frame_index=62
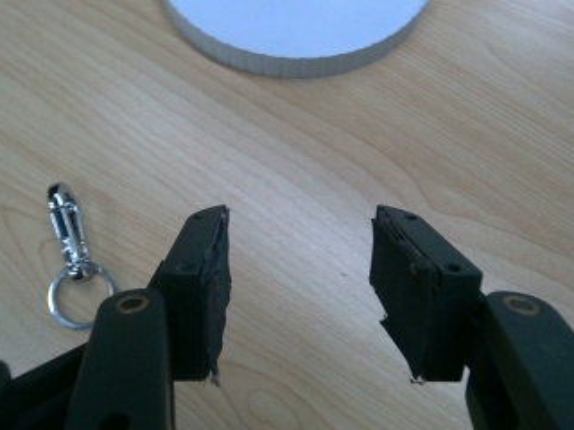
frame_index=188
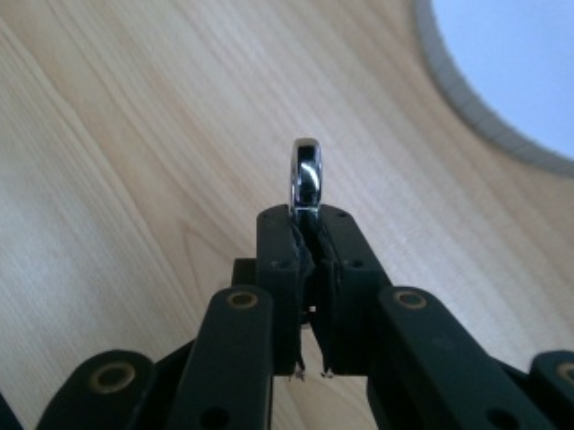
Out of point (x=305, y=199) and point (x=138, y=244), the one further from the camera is point (x=138, y=244).
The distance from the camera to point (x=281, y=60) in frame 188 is 18.0 centimetres.
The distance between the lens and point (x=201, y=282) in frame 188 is 16.5 centimetres.
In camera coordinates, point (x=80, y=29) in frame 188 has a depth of 17.4 centimetres.
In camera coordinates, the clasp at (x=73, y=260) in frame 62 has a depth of 16.6 centimetres.
